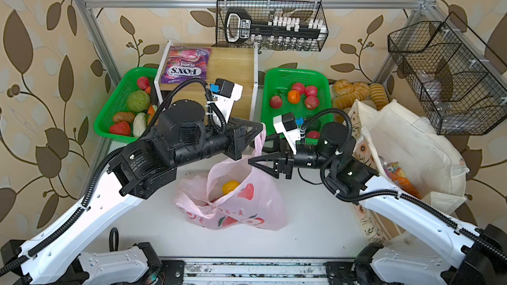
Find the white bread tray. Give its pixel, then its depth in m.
(345, 92), 1.150 m
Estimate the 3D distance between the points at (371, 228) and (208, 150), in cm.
65.3
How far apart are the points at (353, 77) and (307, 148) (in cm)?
73.4
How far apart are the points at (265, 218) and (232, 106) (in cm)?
37.4
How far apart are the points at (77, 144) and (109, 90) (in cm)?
32.2
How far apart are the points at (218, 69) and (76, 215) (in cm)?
55.0
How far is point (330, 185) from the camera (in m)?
0.574
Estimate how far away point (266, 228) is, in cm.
79.1
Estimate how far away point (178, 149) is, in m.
0.448
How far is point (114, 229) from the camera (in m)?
0.757
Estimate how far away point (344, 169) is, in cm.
59.3
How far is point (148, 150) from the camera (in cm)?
43.3
